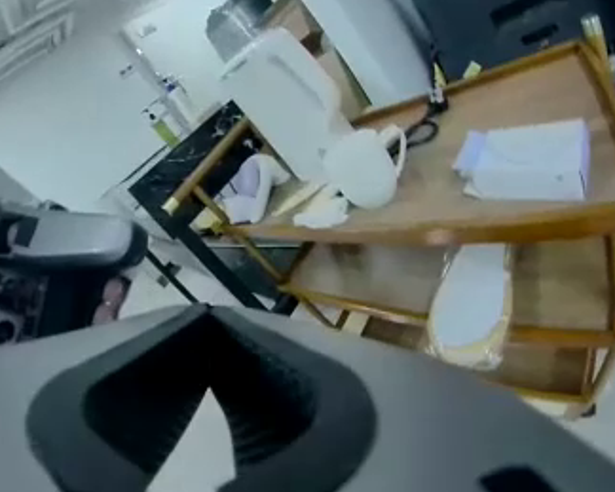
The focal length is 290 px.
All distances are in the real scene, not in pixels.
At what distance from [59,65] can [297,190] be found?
3179mm

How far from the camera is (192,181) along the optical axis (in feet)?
1.844

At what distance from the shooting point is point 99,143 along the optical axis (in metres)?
2.221

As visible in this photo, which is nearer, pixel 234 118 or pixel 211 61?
pixel 234 118

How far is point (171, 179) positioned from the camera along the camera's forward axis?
21.47 inches

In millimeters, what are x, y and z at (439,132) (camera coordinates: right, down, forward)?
(196, -151, 396)

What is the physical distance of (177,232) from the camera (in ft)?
1.869

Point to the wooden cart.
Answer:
(608,225)

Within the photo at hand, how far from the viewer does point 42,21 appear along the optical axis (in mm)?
1342

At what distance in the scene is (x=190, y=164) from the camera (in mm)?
575

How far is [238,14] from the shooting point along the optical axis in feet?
4.787

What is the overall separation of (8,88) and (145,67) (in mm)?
1522

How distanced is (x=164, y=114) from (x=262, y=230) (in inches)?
33.30

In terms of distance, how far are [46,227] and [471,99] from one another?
0.513 m

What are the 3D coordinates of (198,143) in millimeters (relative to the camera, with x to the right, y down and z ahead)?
(-241, -228, 587)

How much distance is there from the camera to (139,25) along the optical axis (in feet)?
7.370

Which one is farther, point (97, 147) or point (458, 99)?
point (97, 147)

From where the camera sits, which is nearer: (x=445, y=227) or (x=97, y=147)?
(x=445, y=227)
